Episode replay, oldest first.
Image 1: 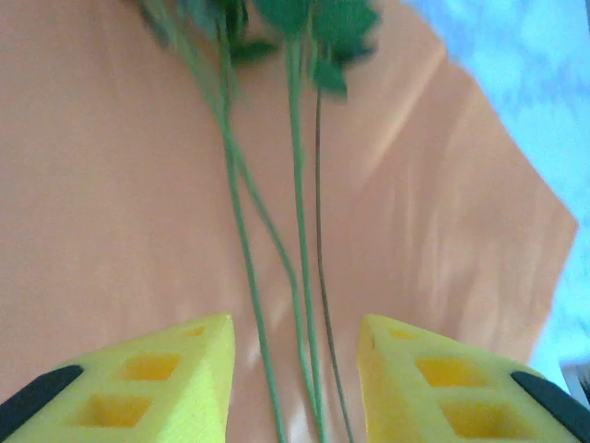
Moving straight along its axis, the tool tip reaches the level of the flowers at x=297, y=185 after 7.6 inches.
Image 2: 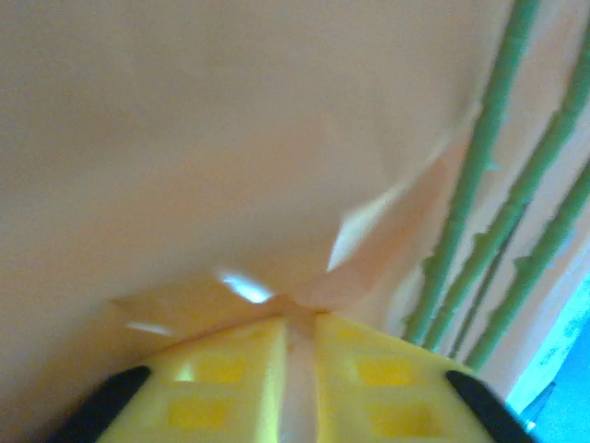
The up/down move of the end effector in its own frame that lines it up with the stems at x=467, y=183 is 1.0 inches up.
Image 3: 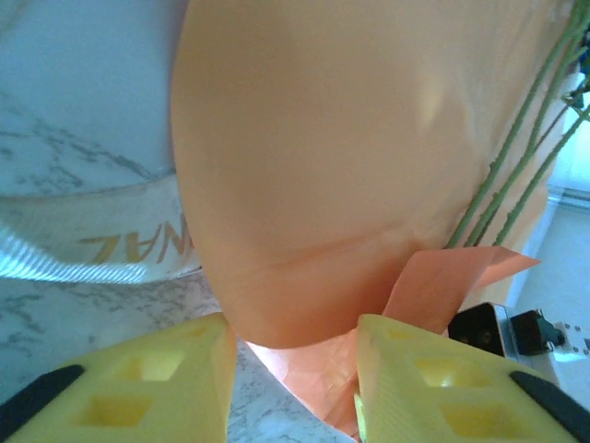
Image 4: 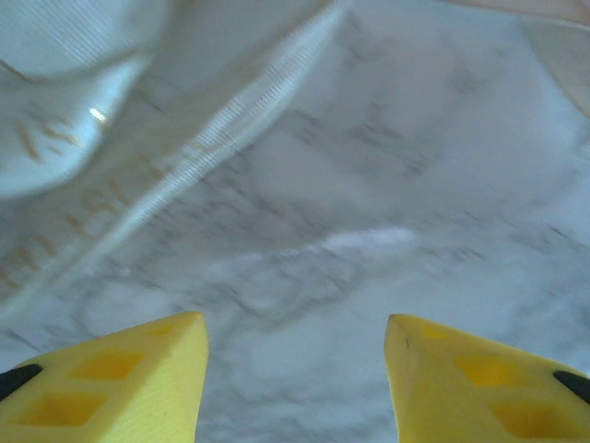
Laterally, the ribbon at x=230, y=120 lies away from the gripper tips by 0.7 inches left.
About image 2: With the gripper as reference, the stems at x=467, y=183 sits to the right.
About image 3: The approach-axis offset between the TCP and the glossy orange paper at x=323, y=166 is 1.7 inches.
